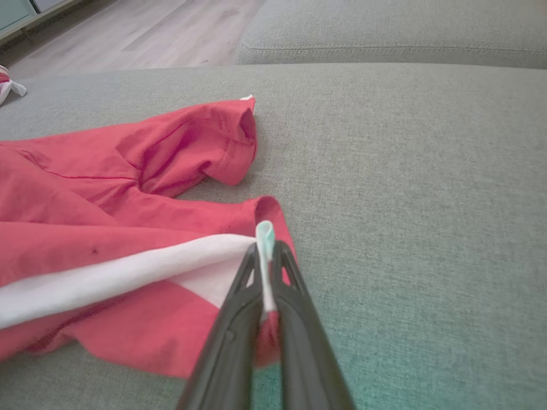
what is distance of point (x=422, y=206) to the camera
[inches]
6.6
Give the depth of point (x=217, y=133) relative to the camera. [inches]
7.0
please estimate depth for point (x=325, y=99)
[inches]
10.1
Relative to the camera, is point (x=270, y=385) nearer than point (x=64, y=44)? Write 1 for yes and 0 for no.
1
What is the distance between the camera and point (x=307, y=312) in inches?
2.7
distance from camera to point (x=61, y=280) in inches?
4.6
